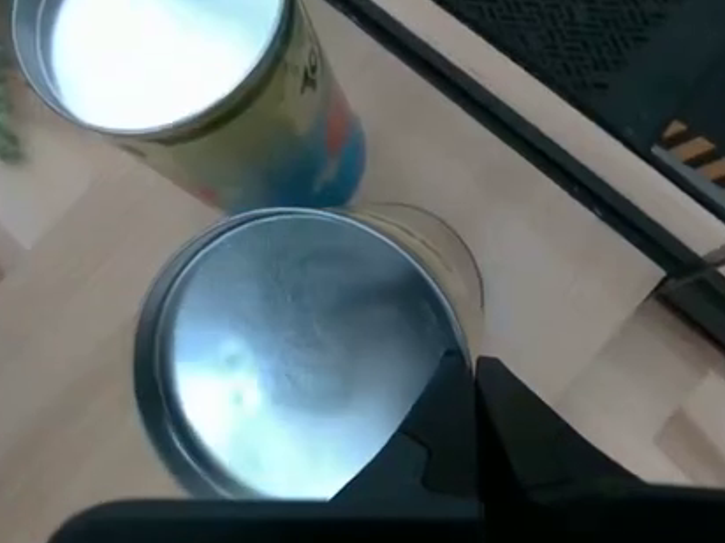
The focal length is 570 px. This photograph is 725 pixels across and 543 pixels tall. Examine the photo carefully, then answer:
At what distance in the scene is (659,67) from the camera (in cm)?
52.6

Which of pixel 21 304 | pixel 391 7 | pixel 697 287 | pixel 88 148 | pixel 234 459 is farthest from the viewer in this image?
pixel 88 148

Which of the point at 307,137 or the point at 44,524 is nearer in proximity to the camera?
the point at 307,137

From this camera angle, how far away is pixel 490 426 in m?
0.076

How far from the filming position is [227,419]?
0.133 meters

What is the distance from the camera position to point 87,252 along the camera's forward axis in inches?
9.53

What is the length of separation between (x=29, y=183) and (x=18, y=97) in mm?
50

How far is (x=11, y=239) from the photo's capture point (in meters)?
0.302

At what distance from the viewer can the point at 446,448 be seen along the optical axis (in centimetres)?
6.9

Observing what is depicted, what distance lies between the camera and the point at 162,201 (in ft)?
0.788

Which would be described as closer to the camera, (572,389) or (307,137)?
(307,137)

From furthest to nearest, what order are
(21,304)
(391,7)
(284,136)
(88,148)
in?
(88,148)
(391,7)
(21,304)
(284,136)

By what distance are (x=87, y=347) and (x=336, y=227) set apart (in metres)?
0.152

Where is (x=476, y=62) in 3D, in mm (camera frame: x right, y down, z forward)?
(53, -96, 261)

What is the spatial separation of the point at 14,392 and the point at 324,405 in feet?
0.555

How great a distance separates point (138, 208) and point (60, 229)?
0.115ft

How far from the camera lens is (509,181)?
215mm

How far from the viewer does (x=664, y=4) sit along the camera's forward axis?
0.536m

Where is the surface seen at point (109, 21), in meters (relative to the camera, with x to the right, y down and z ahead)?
(-0.060, -0.059, 0.141)

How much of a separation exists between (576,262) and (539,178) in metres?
0.035

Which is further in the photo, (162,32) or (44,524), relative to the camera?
(44,524)

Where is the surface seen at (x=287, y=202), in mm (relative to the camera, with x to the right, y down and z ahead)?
(-25, -23, 195)

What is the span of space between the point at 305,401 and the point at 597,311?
121mm
